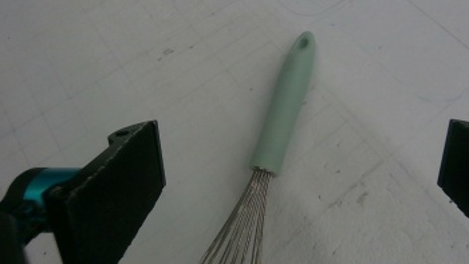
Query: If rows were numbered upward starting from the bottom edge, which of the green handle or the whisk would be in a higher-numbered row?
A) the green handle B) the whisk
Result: A
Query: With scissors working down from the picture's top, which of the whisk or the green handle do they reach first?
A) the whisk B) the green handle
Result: B
